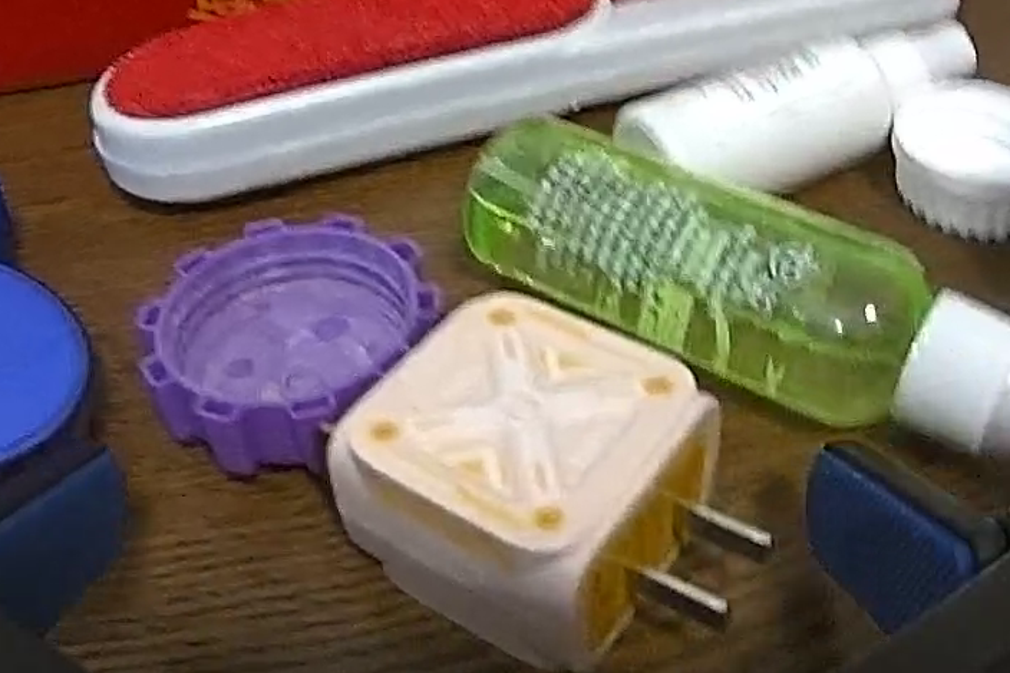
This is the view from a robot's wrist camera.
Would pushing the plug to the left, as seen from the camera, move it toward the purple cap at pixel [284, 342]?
yes
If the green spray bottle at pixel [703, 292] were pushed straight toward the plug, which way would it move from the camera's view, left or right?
left
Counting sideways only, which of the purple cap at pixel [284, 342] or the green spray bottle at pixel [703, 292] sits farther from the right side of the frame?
the purple cap
